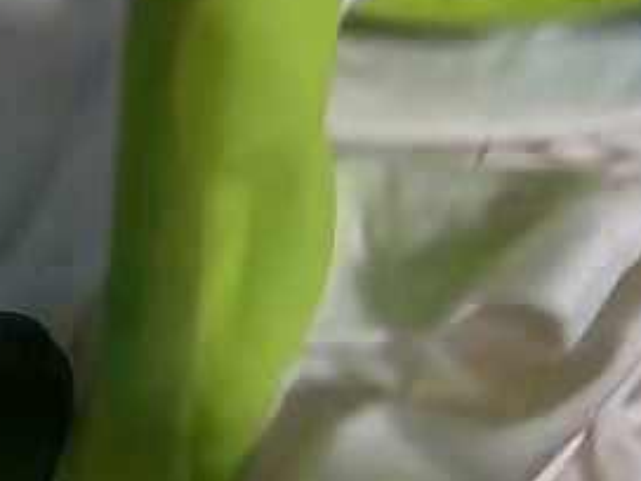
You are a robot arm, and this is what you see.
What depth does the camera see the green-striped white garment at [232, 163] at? 3.4 in
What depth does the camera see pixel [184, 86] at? 3.3 in
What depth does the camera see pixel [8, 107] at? 4.7 in
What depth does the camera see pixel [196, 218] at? 3.5 in
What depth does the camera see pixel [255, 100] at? 3.4 in
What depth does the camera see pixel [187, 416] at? 3.6 in
